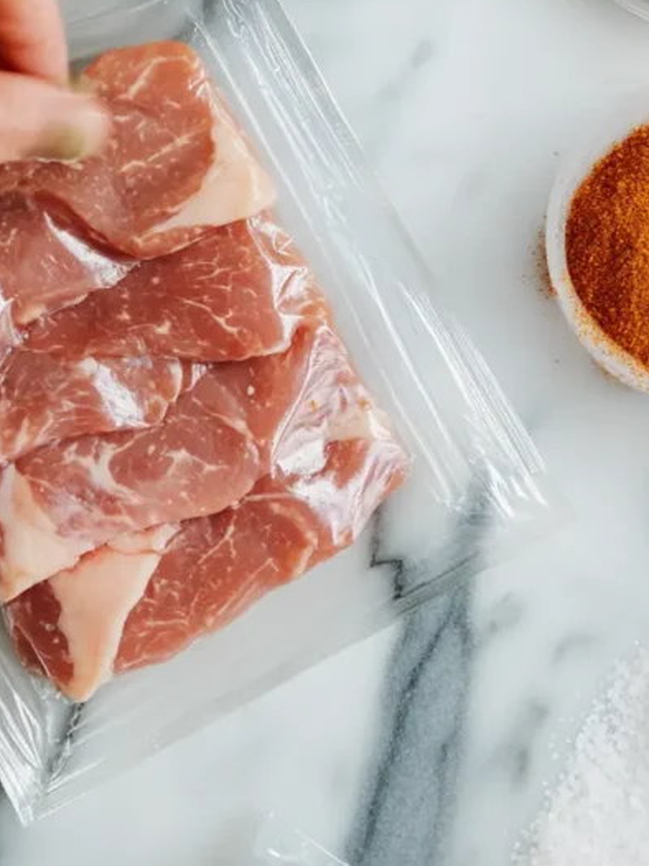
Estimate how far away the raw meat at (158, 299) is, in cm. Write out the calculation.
Edges: (31, 350), (288, 237)
Actual size ~ 7.7 cm
Apparent size = sqrt((288 - 31)**2 + (350 - 237)**2) = 281 px
Focal length ~ 2170 px
Depth = focal length * actual size / apparent size = 2170 * 7.7 / 281 = 59.5 cm
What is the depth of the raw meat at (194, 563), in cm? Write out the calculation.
Edges: (22, 661), (403, 464)
Actual size ~ 12.0 cm
Apparent size = sqrt((403 - 22)**2 + (661 - 464)**2) = 429 px
Depth = focal length * actual size / apparent size = 2170 * 12.0 / 429 = 60.7 cm
